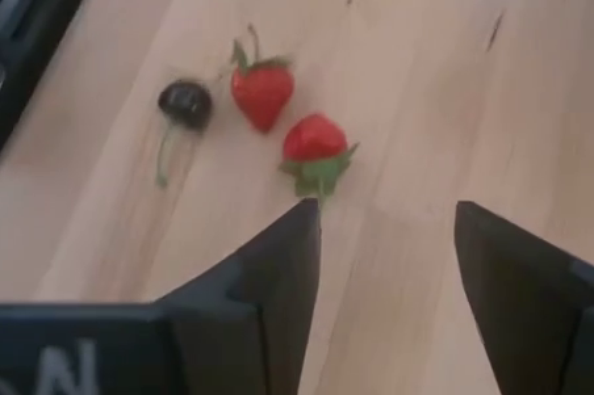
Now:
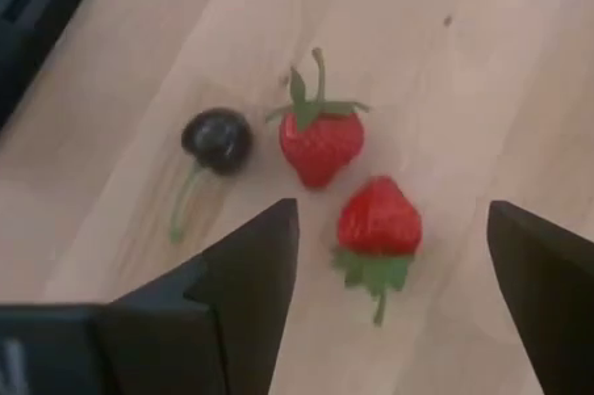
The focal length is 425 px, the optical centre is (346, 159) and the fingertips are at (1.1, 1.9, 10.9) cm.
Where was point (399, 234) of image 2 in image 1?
[327, 142]
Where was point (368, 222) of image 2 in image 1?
[303, 137]
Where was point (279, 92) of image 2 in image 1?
[229, 65]
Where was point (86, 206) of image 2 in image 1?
[87, 172]
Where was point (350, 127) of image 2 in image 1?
[283, 75]
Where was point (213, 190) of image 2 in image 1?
[187, 143]
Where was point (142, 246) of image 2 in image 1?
[134, 197]
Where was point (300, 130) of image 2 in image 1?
[245, 80]
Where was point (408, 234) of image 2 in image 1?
[334, 141]
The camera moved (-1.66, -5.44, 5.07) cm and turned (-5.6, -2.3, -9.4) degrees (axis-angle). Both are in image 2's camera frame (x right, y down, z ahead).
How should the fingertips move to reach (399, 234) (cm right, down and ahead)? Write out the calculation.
Same point in image 1: (327, 142)
Lens distortion: small
Without the rotation = (327, 142) rotated by (5.6, 2.3, 9.4) degrees = (350, 99)
Parallax in y = 99 - 234 = -135 px
Pixels from centre = 99 - 159 = -60 px
Depth = (focal length * move down - pixels from centre * move ahead) / parallax = (425 * (-5.44) - (-60) * 5.07) / (-135) = (-2312 - (-304.2)) / (-135) = -2007.8 / (-135) = 14.9 cm
Right of the camera = (x - centre x) * depth / focal length = (399 - 346) * 14.9 / 425 = 1.9 cm
Down from the camera = (y - centre y) * depth / focal length = (234 - 159) * 14.9 / 425 = 2.6 cm
Offset = (right, down, depth) - fingertips = (1.9, 2.6, 14.9) - (1.1, 1.9, 10.9) = (0.8, 0.7, 4.0) cm
Between the fingers? no
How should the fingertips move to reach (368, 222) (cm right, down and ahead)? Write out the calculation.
Same point in image 1: (303, 137)
Lens distortion: small
Without the rotation = (303, 137) rotated by (5.6, 2.3, 9.4) degrees = (327, 90)
Parallax in y = 90 - 222 = -132 px
Pixels from centre = 90 - 159 = -69 px
Depth = (focal length * move down - pixels from centre * move ahead) / parallax = (425 * (-5.44) - (-69) * 5.07) / (-132) = (-2312 - (-349.83)) / (-132) = -1962.17 / (-132) = 14.9 cm
Right of the camera = (x - centre x) * depth / focal length = (368 - 346) * 14.9 / 425 = 0.8 cm
Down from the camera = (y - centre y) * depth / focal length = (222 - 159) * 14.9 / 425 = 2.2 cm
Offset = (right, down, depth) - fingertips = (0.8, 2.2, 14.9) - (1.1, 1.9, 10.9) = (-0.3, 0.3, 4.0) cm
Between the fingers? no
